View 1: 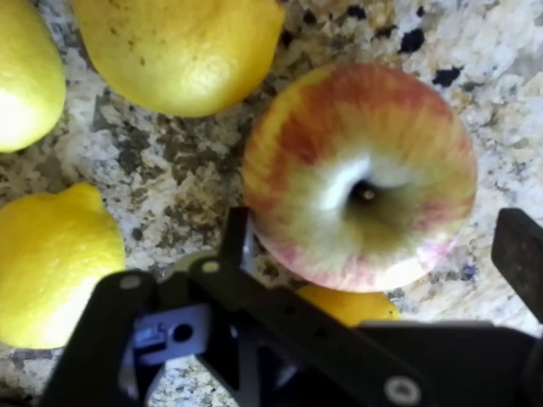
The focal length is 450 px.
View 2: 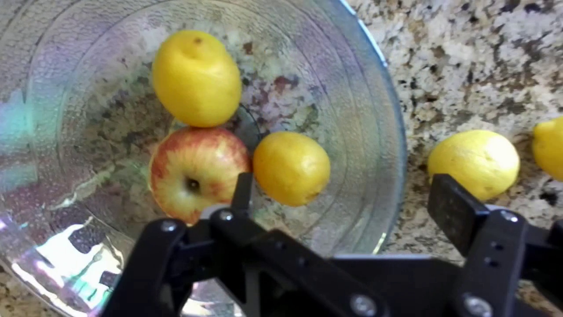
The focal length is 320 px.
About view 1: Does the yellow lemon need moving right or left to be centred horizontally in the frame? right
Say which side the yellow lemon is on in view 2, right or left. left
